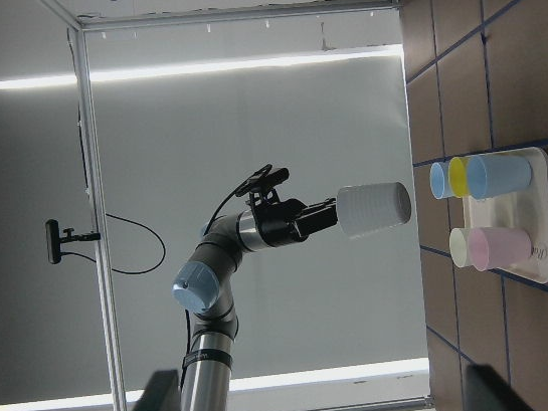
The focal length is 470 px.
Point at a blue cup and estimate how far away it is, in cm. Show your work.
Pixel: (495, 174)
Opposite edges: (499, 155), (499, 194)
Span in the image = 194 - 155 = 39 px
True span ~ 6.6 cm
Distance = focal length * true span / span in the image = 470 * 6.6 / 39 = 79.5 cm
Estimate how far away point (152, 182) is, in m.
2.615
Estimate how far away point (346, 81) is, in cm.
261.9
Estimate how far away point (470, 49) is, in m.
0.947
